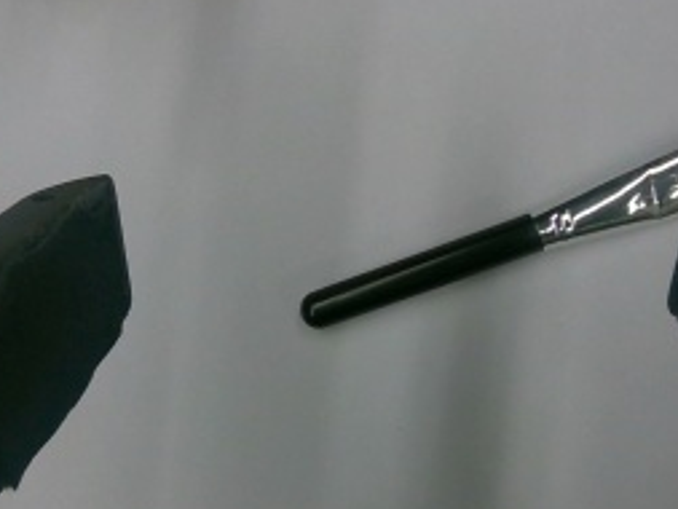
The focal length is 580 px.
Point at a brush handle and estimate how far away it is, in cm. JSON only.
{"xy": [507, 242], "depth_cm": 17.1}
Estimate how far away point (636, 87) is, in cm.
17.6
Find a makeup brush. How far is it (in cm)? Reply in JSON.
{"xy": [649, 191], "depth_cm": 17.0}
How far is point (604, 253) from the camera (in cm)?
17.4
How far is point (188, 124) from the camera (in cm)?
20.2
